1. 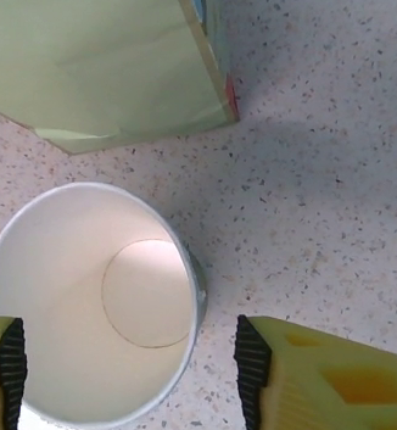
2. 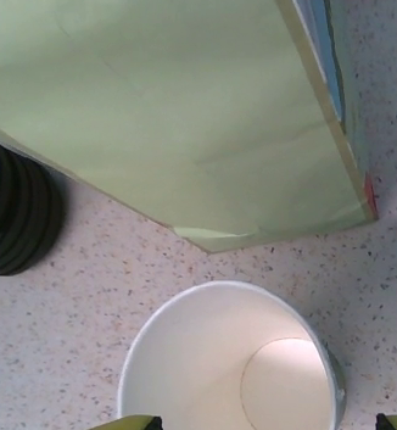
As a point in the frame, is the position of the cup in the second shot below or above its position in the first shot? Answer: below
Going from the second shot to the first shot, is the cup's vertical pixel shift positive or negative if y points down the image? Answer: negative
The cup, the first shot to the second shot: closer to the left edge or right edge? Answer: right edge
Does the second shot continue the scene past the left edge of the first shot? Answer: yes
